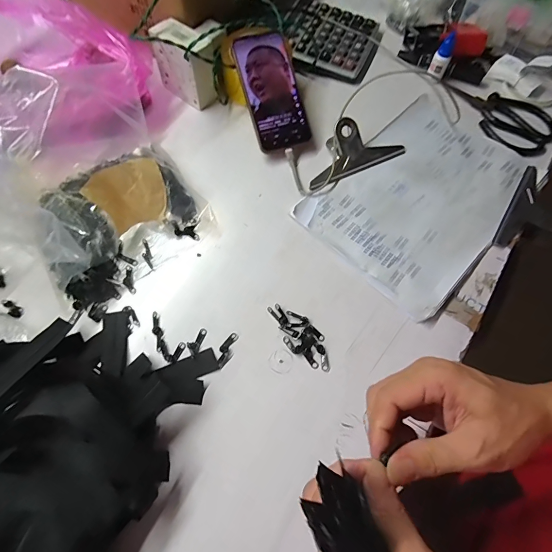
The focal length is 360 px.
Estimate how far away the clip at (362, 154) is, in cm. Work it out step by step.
Edge pixels: (309, 188), (405, 147)
True size parallel to the image plane ≈ 14.1 cm
Apparent size = √((405 - 309)² + (188 - 147)²) = 104 px
Distance = focal length · true size / apparent size = 360 · 14.1 / 104 = 48.8 cm
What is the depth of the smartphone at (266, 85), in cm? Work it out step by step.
Edge pixels: (253, 34), (286, 149)
True size parallel to the image plane ≈ 16.4 cm
Apparent size = √((286 - 253)² + (149 - 34)²) = 120 px
Distance = focal length · true size / apparent size = 360 · 16.4 / 120 = 49.2 cm
